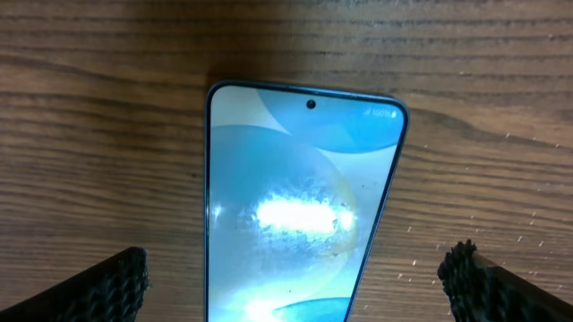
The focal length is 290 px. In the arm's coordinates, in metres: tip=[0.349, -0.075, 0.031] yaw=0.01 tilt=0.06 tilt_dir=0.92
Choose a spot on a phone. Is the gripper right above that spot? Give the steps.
Phone: pixel (303, 142)
Spot straight below the gripper: (282, 209)
Gap right in the picture ≈ 0.007 m
Gap up in the picture ≈ 0.031 m
Picture right, in the arm's axes = (cos(yaw), sin(yaw)) = (cos(0.01), sin(0.01)) = (1.000, 0.010)
Picture up, in the arm's axes = (-sin(yaw), cos(yaw)) = (-0.010, 1.000)
Move = gap right · picture right + gap up · picture up = 0.007 · (1.000, 0.010) + 0.031 · (-0.010, 1.000) = (0.007, 0.031) m
Goal = tip + move = (0.349, -0.075) + (0.007, 0.031) = (0.356, -0.044) m
Distance to move = √(0.007² + 0.031²) = 0.032 m
Lined up (within 0.02 m)? 0.032 ≥ 0.02, so no
